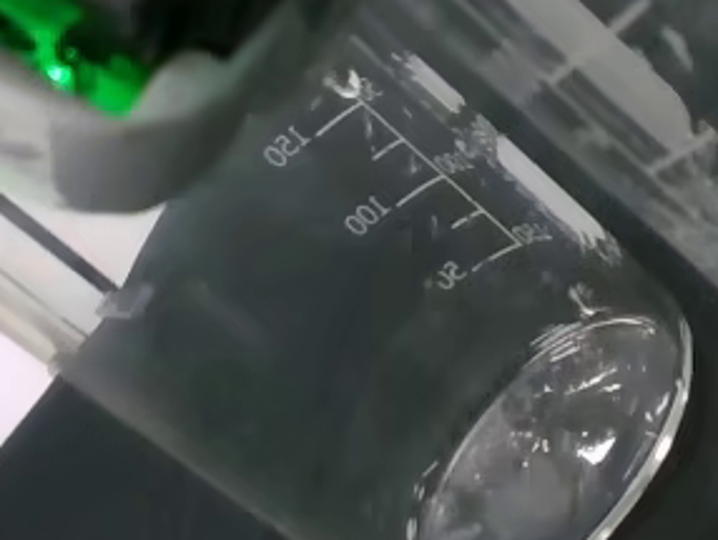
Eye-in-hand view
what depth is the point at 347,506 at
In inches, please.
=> 8.7 in
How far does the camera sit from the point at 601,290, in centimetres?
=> 22.0 cm
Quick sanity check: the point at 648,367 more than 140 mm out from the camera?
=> Yes
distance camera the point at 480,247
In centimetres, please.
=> 23.5 cm
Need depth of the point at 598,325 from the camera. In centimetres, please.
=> 22.5 cm
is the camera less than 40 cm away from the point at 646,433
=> Yes
